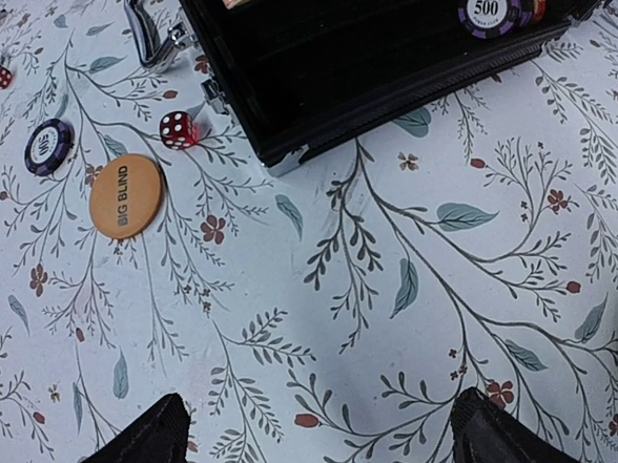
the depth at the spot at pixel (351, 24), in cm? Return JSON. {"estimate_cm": 16.7}
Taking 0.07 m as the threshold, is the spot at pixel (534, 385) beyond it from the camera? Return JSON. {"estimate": true}
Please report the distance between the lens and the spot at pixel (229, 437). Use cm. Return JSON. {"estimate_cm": 15.1}
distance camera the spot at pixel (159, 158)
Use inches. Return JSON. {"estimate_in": 7.3}
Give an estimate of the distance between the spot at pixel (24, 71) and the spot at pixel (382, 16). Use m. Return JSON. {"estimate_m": 0.287}
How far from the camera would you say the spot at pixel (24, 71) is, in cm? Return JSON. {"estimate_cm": 21.7}
